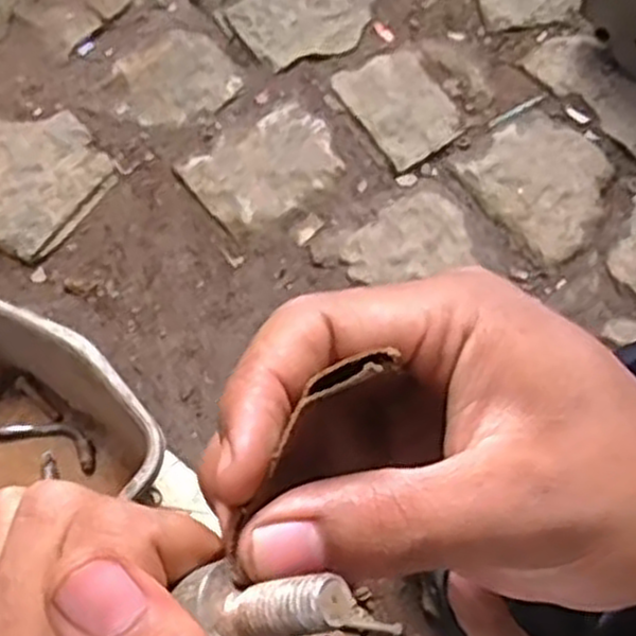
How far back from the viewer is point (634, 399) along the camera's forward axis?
20.0 cm

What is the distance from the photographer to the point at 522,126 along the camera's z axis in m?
0.983

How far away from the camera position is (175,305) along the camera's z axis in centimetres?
90.6

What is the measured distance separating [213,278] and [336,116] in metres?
0.231

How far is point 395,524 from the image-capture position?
16.7 centimetres

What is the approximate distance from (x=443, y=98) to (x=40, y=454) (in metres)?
0.586

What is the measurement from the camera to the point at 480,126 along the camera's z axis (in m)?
0.988

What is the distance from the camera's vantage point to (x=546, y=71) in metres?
1.019

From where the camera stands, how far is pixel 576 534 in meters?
0.178

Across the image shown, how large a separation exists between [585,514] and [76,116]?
0.896 meters

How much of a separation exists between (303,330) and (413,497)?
0.045 m

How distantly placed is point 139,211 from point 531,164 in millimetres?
426

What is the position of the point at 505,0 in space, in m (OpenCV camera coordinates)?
(0.208, -0.342, 1.038)

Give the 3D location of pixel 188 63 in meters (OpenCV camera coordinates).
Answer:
(-0.145, -0.270, 0.998)

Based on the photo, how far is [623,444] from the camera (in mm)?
190

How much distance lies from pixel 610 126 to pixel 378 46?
0.272m

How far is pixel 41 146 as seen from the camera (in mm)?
951

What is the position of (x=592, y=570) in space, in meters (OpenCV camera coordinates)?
(0.062, 0.057, 0.183)
